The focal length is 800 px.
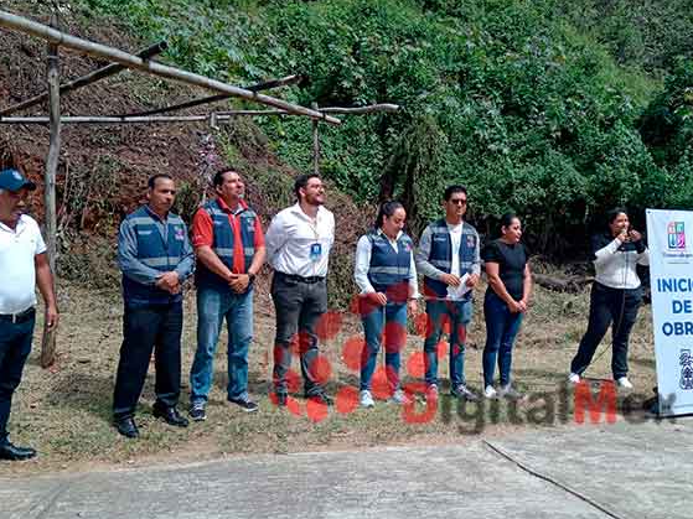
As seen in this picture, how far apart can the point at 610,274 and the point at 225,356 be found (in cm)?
383

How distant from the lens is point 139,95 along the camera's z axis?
1199 centimetres

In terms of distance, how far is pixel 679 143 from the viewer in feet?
51.4

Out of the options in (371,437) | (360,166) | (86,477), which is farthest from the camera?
(360,166)

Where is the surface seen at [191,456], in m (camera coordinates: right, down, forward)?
(-1.06, 1.34, 5.45)

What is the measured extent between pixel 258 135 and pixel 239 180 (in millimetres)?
6720

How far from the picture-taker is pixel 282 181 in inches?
469

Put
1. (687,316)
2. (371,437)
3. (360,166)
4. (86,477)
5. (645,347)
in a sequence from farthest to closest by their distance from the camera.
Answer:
(360,166) → (645,347) → (687,316) → (371,437) → (86,477)

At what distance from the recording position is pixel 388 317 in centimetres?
683

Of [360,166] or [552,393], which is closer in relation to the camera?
[552,393]

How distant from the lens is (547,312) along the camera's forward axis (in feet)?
38.9

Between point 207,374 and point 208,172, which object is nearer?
point 207,374

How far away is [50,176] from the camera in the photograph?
6.62 m

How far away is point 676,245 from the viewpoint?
273 inches

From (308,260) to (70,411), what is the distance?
217 cm

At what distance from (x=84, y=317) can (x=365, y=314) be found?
145 inches

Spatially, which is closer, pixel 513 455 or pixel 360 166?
pixel 513 455

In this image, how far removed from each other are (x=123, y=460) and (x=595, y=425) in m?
3.71

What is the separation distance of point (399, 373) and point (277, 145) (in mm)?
6845

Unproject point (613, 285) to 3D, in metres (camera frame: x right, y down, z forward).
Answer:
(2.50, 0.24, 7.41)

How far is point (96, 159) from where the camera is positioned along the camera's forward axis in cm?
1055

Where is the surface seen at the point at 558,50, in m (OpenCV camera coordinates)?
(5.16, -5.10, 19.29)

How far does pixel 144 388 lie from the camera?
683 centimetres
